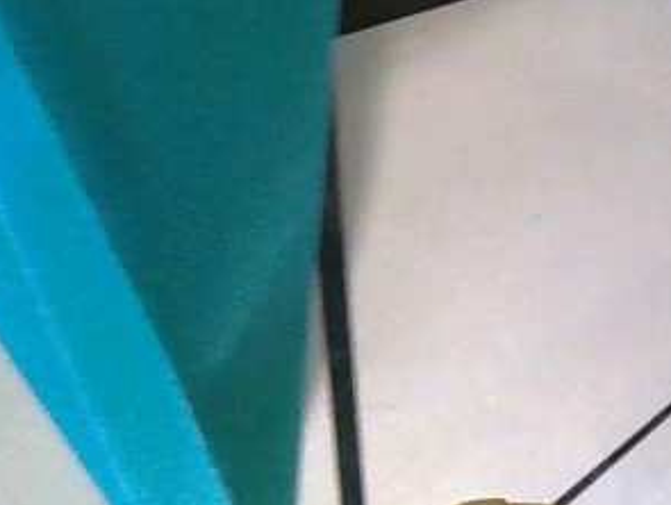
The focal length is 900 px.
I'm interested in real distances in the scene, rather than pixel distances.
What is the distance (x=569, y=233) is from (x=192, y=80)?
0.068 m

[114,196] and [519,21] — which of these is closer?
[114,196]

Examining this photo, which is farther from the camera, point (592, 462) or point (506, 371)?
point (592, 462)

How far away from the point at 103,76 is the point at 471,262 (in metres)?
0.057

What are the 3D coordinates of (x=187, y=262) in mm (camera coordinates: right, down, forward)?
(-13, 1, 84)

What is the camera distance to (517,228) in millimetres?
118

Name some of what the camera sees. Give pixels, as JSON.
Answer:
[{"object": "slanted band narrowing downward", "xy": [55, 98]}]

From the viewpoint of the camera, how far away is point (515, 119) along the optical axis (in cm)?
10.8

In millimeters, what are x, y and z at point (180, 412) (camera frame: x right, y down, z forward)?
(-15, 15, 91)

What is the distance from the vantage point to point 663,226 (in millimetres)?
144

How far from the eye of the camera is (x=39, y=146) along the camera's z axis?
71mm

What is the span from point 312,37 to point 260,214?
1.7cm

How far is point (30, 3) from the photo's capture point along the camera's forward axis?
66 millimetres

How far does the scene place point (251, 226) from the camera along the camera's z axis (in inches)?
3.44

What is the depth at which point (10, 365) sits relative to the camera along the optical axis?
80 millimetres

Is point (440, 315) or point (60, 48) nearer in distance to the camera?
point (60, 48)

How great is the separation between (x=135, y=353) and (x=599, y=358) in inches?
3.52

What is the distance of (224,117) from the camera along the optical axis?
8.0 centimetres
